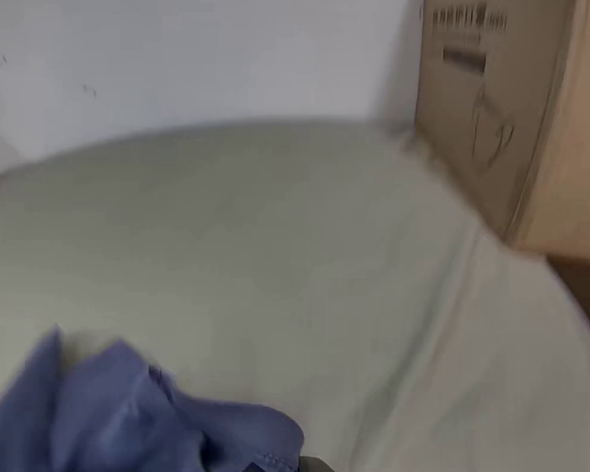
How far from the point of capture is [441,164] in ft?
2.109

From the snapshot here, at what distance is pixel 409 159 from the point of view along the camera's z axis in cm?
65.7

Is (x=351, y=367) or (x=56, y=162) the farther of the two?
(x=56, y=162)

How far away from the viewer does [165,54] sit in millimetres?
822

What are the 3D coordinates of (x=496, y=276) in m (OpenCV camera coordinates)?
(0.241, 0.037, 0.358)

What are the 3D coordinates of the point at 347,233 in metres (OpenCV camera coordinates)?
(0.066, -0.004, 0.427)

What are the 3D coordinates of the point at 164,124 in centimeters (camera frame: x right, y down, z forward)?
(-37.5, -34.3, 93.1)

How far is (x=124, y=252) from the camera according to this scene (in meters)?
0.412

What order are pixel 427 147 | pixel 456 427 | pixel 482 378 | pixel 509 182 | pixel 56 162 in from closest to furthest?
1. pixel 456 427
2. pixel 482 378
3. pixel 509 182
4. pixel 427 147
5. pixel 56 162

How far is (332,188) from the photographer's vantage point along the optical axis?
0.535m

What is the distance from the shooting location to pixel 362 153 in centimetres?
67.3

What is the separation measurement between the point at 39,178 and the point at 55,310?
67.8 centimetres

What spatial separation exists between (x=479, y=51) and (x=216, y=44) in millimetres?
643

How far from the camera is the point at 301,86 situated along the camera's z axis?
0.876 metres

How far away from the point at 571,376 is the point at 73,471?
0.442m

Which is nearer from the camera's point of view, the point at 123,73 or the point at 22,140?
the point at 123,73

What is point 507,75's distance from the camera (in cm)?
37.8

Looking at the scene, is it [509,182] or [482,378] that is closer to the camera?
[482,378]

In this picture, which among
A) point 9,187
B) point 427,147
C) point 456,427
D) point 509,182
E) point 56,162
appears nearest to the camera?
point 456,427

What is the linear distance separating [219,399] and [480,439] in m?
0.210

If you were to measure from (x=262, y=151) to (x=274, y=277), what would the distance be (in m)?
0.406

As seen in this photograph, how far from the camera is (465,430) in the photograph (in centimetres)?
20.5

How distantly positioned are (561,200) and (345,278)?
0.307 m
